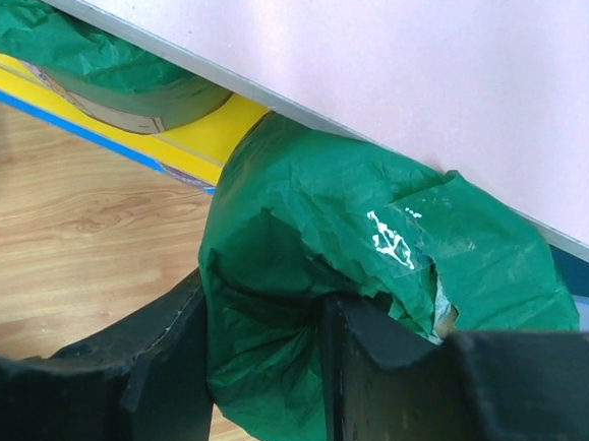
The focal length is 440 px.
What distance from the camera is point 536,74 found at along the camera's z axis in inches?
4.35

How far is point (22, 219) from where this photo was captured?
1.501 ft

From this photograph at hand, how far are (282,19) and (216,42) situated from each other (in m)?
0.02

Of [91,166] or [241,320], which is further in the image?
[91,166]

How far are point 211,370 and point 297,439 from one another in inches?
1.39

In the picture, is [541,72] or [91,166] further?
[91,166]

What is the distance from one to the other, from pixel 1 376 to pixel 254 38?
3.28 inches

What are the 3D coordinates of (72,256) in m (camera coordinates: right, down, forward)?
(-0.240, 0.039, 0.466)

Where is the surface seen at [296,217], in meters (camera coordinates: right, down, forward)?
(0.000, -0.001, 0.104)

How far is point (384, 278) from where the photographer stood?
104 millimetres

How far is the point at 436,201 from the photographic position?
0.10 m

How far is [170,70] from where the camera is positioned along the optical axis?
0.380 feet

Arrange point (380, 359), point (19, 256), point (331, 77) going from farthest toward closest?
point (19, 256), point (331, 77), point (380, 359)

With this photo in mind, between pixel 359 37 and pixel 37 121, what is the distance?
18.43 inches

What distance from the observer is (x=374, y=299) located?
0.364 ft

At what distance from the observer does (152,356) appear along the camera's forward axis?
0.232 feet

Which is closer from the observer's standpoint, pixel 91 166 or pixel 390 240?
pixel 390 240

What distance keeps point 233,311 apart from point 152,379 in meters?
0.04

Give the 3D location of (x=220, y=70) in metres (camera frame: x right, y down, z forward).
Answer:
(-0.017, -0.034, 0.098)

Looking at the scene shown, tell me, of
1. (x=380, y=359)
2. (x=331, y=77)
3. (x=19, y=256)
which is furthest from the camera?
(x=19, y=256)

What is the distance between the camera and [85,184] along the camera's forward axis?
1.542 ft

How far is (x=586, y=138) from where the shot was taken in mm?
114

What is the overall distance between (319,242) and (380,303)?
0.92 inches
